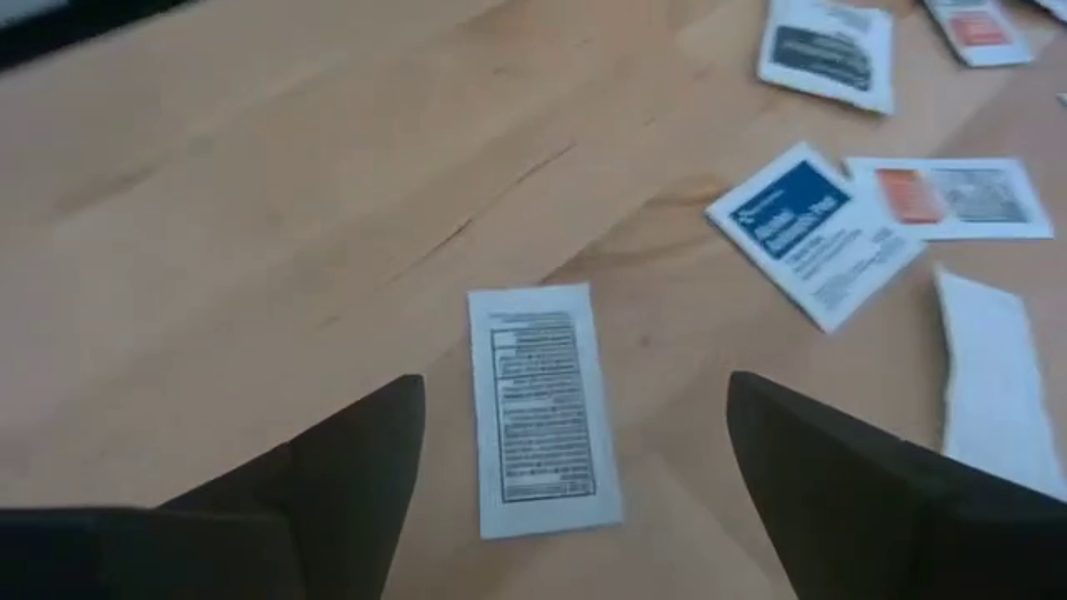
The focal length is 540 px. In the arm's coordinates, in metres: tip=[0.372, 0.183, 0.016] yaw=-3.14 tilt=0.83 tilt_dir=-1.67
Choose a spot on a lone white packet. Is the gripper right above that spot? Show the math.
Lone white packet: pixel (537, 409)
Going straight down, the gripper lands at: (560, 423)
Error right in the image ≈ -0.006 m
Error up in the image ≈ 0.003 m
Image right, in the arm's axes = (cos(yaw), sin(yaw)) = (cos(-3.14), sin(-3.14)) = (-1.000, -0.002)
Image up, in the arm's axes = (-sin(yaw), cos(yaw)) = (0.002, -1.000)
Move = error right × image right + error up × image up = -0.006 × (-1.000, -0.002) + 0.003 × (0.002, -1.000) = (0.006, -0.003) m
Target = tip + move = (0.372, 0.183) + (0.006, -0.003) = (0.378, 0.180) m
Distance to move = √(0.006² + (-0.003)²) = 0.007 m
Lined up (within 0.02 m)? 0.007 < 0.02, so yes
